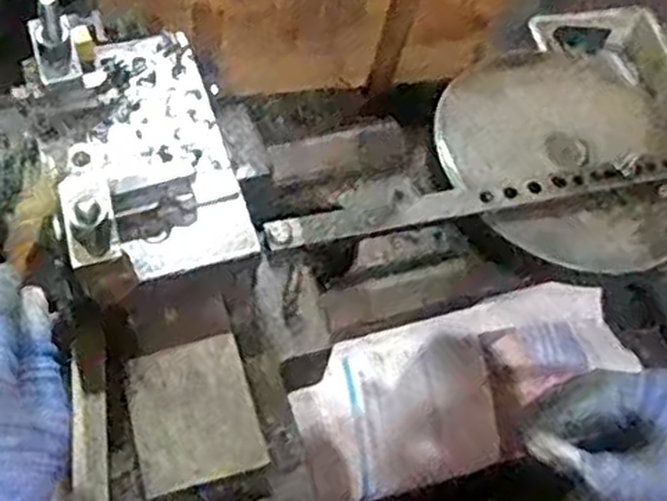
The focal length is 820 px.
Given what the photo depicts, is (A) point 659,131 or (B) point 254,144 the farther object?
(A) point 659,131

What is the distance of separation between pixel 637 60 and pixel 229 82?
0.415 meters

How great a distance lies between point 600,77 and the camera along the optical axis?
2.163ft

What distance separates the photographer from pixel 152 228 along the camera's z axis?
47.4 cm

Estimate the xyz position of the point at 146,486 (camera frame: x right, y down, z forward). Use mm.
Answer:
(-100, 122, 449)

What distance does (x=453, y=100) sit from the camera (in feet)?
2.028

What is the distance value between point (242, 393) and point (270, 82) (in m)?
0.352

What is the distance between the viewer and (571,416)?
1.553 feet

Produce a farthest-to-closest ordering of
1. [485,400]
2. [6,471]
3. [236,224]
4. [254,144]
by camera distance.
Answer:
[485,400]
[254,144]
[236,224]
[6,471]

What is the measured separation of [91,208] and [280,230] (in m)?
0.154

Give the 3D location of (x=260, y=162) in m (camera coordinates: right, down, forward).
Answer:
(-0.052, -0.063, 0.577)

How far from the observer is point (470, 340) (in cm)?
65.6

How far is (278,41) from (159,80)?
20.5cm

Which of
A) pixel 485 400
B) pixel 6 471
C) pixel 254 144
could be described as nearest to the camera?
pixel 6 471

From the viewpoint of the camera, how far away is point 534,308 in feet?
2.285

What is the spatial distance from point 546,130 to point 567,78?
59 mm

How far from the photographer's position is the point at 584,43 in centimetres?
85.3

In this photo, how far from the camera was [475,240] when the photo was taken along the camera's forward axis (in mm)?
611

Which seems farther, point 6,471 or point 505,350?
point 505,350

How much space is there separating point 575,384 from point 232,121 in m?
0.278

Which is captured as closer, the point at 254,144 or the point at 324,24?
the point at 254,144

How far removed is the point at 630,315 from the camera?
2.355ft

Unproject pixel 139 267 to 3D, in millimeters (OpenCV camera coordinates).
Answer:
(-109, 9, 458)
